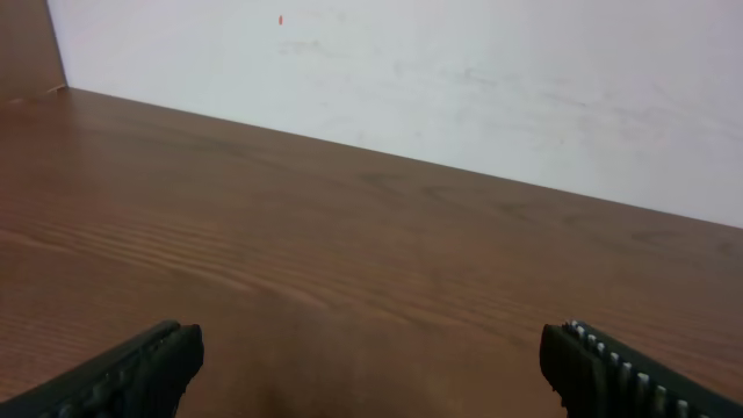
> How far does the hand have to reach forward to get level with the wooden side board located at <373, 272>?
0.237 m
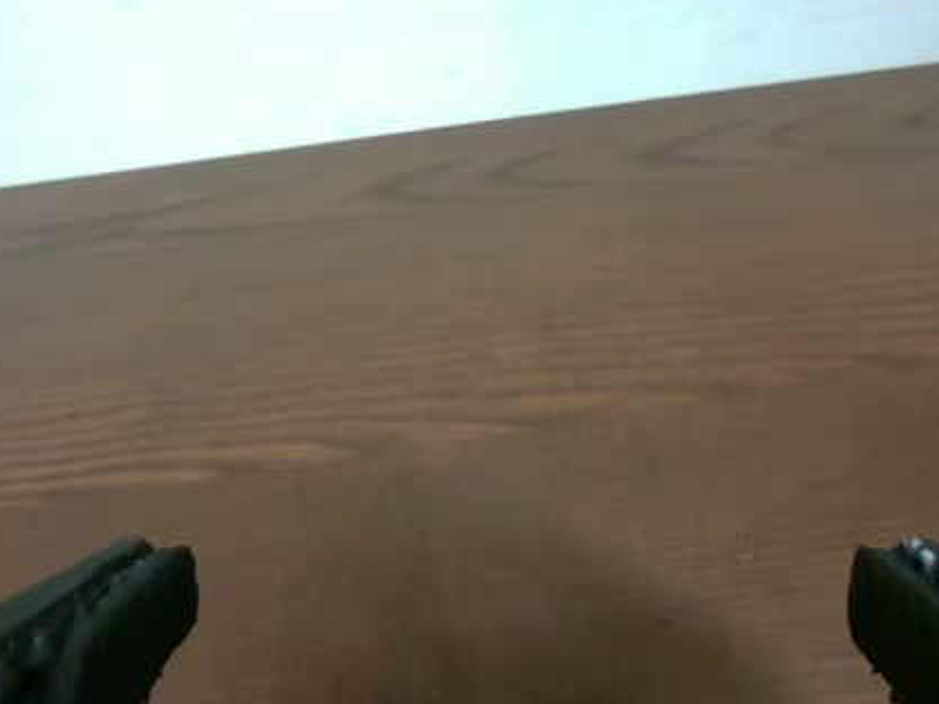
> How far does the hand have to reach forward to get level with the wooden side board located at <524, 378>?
0.240 m
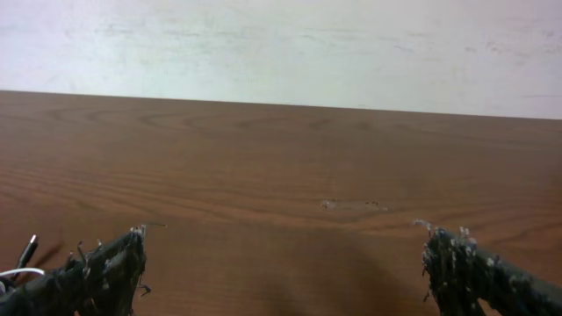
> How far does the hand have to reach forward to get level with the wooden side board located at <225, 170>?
0.296 m
